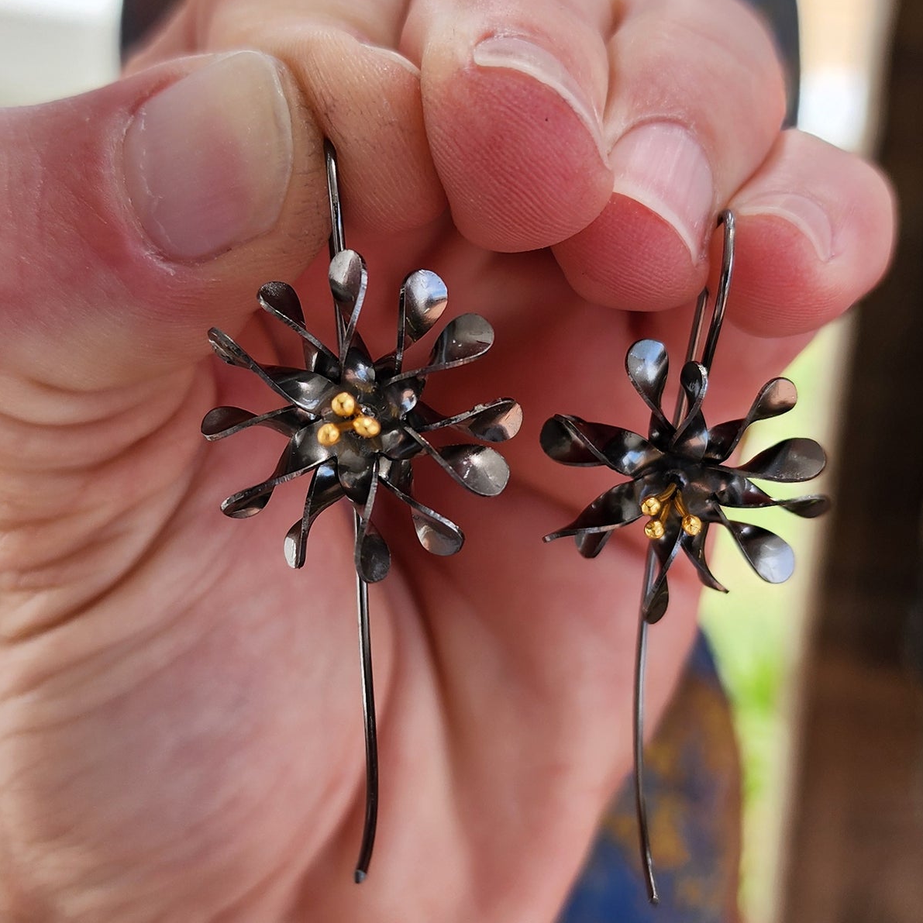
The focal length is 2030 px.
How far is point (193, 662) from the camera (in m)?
0.232
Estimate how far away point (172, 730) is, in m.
0.233
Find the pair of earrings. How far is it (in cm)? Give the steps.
Position in the image: (395, 431)
Endpoints: (215, 410), (820, 511)
Apparent size = √((820 - 215)² + (511 - 410)²) = 613 px
True size ≈ 5.6 cm
Depth = focal length × true size / apparent size = 2030 × 5.6 / 613 = 18.5 cm
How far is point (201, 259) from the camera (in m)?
0.185
